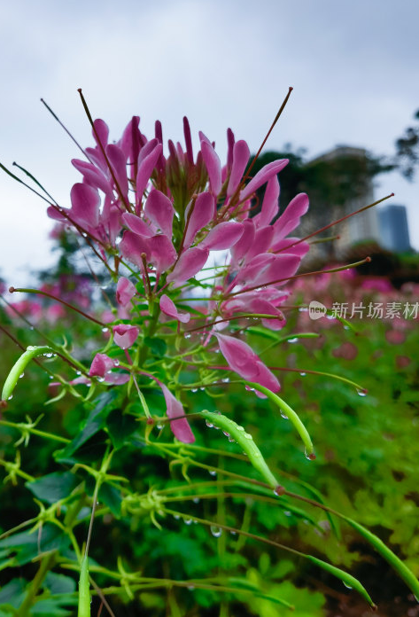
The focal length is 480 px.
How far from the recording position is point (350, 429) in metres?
1.19

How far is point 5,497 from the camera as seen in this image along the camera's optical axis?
1217 mm

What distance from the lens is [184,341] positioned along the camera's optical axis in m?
0.79

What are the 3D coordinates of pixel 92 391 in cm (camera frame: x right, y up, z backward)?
(-13, -9, -53)

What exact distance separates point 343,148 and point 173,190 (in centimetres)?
1354

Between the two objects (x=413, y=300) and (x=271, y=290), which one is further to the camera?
(x=413, y=300)

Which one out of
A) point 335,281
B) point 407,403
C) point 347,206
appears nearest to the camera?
point 407,403

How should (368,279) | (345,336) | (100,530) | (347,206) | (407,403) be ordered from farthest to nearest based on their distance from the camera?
1. (347,206)
2. (368,279)
3. (345,336)
4. (407,403)
5. (100,530)

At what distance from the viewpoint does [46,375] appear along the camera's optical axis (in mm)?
1431

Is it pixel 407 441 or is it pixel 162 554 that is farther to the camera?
pixel 407 441

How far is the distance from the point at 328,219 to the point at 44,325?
35.6 feet

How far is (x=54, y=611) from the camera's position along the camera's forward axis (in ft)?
2.17

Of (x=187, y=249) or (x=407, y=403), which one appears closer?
(x=187, y=249)

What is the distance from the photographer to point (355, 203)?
13148 millimetres

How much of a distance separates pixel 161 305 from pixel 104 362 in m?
0.08

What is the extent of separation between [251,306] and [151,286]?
0.11 meters

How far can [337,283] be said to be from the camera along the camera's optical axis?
9.85 ft

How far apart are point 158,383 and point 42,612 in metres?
0.40

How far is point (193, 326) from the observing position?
732mm

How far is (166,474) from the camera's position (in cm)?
76

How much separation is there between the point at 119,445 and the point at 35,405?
34.9 inches

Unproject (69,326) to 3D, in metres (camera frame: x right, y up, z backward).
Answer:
(-0.68, -0.09, -2.31)

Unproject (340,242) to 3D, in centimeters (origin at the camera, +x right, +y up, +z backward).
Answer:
(240, 121, -871)
